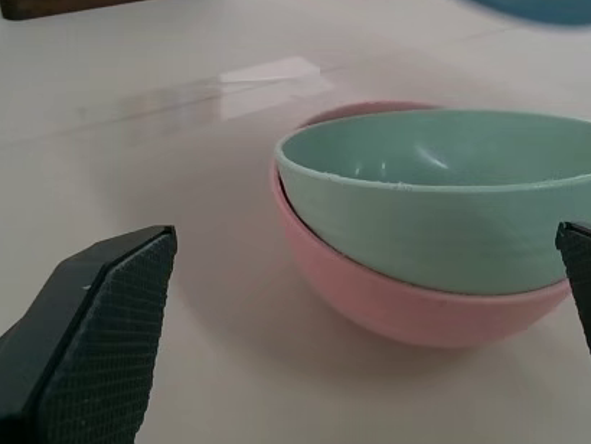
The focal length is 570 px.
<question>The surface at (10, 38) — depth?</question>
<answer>Approximately 46.5 centimetres.</answer>
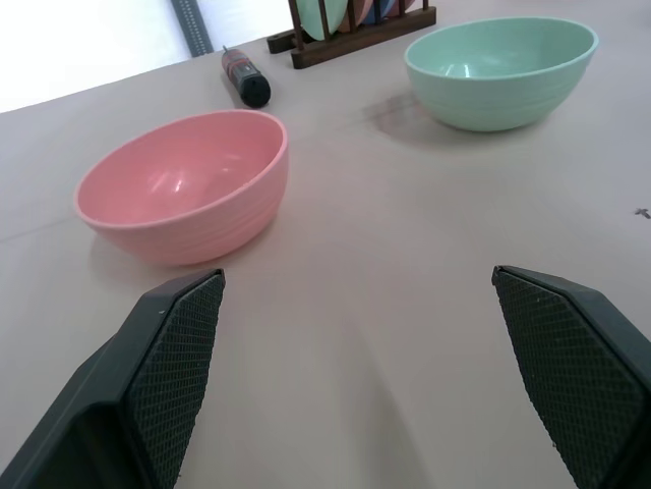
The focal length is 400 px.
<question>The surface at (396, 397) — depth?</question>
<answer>Approximately 17.2 centimetres.</answer>
